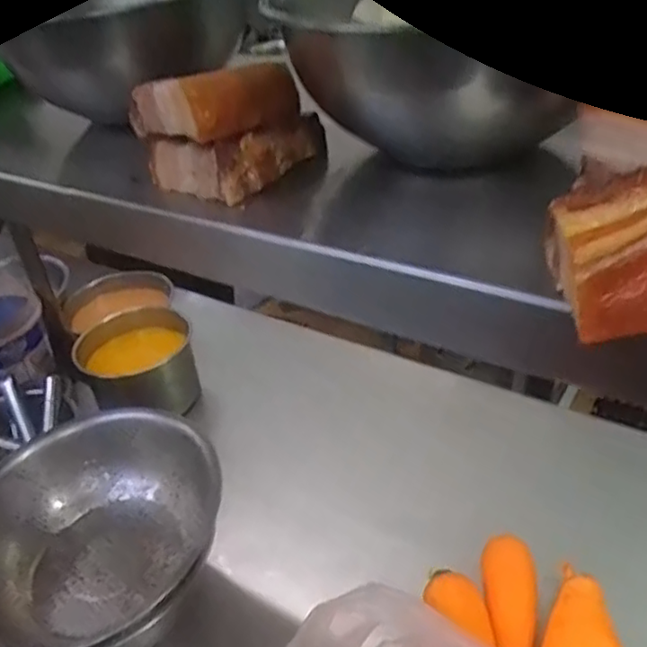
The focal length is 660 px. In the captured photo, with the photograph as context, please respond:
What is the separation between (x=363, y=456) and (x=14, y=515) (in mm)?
383

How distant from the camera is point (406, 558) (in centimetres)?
70.9

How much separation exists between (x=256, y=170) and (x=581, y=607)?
48.4 cm

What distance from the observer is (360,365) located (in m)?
0.85

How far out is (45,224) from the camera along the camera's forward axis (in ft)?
3.26

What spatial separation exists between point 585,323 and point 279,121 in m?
0.18

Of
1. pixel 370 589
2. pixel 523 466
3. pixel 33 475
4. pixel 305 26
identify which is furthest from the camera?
pixel 523 466

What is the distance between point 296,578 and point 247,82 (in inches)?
21.59

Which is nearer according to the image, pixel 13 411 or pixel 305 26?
pixel 305 26

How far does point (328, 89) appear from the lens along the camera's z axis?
0.29 metres

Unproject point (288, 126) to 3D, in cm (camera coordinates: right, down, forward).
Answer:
(-1.7, -9.3, 31.1)

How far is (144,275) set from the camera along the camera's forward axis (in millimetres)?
1081

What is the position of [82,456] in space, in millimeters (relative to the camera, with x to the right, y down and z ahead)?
(-256, 141, 698)

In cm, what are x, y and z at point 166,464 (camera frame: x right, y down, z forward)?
(-16.4, 14.7, 68.7)

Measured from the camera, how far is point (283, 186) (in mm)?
316

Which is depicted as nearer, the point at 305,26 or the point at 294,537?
the point at 305,26

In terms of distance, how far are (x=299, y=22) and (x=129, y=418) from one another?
20.72 inches

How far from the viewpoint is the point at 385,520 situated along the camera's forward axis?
73.7 cm

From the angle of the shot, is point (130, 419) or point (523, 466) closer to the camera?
point (130, 419)

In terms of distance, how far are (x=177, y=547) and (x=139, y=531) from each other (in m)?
0.06

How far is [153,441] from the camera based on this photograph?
68.9cm

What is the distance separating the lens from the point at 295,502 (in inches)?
29.07

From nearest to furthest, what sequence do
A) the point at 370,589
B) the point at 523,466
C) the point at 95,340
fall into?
1. the point at 370,589
2. the point at 523,466
3. the point at 95,340
